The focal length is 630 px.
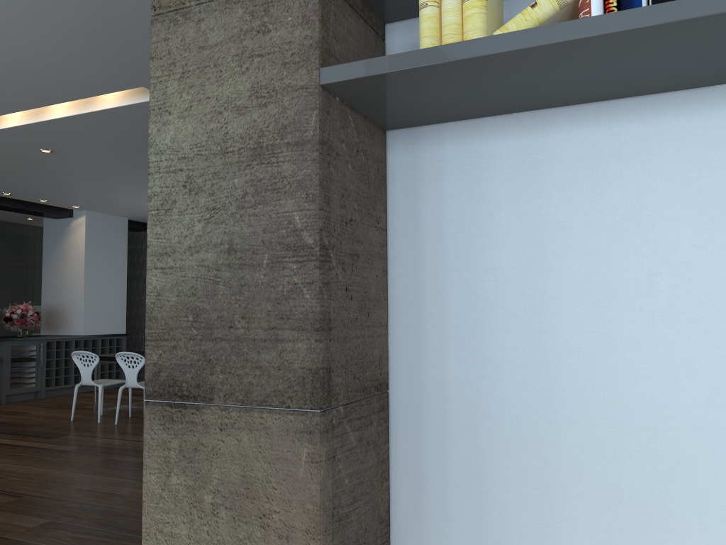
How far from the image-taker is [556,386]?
157 centimetres

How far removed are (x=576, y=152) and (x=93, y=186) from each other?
815 cm

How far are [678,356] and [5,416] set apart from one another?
8336 millimetres

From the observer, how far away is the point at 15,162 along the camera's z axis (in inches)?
283

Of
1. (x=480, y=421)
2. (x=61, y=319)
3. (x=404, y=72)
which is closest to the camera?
(x=404, y=72)

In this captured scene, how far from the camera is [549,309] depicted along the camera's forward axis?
5.22 ft

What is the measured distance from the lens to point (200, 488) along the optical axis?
4.95 ft

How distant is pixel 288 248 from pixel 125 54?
11.4 feet

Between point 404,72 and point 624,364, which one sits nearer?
point 404,72

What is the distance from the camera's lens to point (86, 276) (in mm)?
10379

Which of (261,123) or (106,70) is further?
(106,70)

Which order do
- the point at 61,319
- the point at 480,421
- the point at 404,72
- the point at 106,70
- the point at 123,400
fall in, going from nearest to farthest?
the point at 404,72, the point at 480,421, the point at 106,70, the point at 123,400, the point at 61,319

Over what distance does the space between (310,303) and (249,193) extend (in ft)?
1.03

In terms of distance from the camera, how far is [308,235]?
1.43m

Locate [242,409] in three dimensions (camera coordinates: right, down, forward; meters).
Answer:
(-0.28, 0.32, 1.47)

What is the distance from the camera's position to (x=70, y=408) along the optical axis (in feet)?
27.9

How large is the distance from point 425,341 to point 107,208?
970 cm

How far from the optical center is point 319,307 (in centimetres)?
141

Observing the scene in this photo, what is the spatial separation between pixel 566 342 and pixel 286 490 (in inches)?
30.2

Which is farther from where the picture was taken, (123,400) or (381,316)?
(123,400)

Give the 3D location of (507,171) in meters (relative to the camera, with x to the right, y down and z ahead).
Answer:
(0.38, -0.27, 1.66)

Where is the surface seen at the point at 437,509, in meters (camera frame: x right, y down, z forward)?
(0.20, 0.63, 1.68)

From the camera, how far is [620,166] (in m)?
1.54
